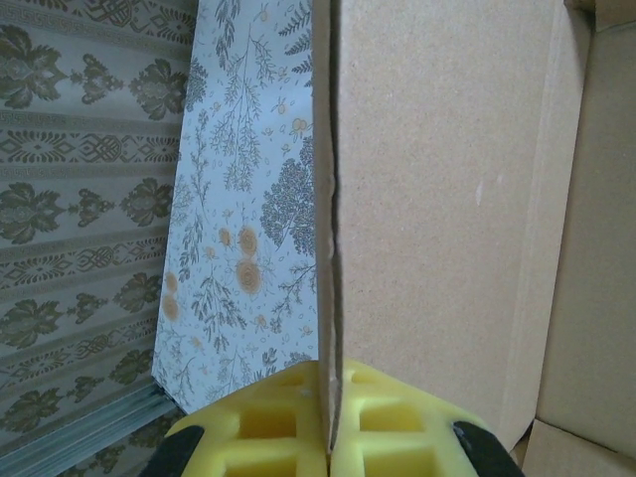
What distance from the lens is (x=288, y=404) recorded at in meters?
0.071

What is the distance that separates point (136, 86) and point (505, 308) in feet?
1.393

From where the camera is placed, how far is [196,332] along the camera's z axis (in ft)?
1.717

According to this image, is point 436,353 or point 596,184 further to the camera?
point 596,184

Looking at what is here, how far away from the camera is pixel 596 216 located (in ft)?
0.782

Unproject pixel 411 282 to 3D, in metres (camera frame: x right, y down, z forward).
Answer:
(0.034, 0.016, 0.144)

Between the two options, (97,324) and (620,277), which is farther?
(97,324)

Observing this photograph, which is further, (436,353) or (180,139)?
(180,139)

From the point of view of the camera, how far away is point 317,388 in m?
0.076

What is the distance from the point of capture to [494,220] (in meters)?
0.182

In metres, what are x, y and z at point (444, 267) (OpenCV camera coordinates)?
(0.050, 0.012, 0.158)

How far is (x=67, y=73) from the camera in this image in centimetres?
36.8

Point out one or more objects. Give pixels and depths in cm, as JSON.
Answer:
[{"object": "paper box", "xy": [447, 199], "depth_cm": 15.2}]

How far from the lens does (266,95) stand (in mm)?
381

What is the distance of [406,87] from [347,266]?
0.061 meters

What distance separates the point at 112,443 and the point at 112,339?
16.9 cm

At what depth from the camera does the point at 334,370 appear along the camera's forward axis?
0.232 feet

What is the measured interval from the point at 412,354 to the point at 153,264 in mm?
486
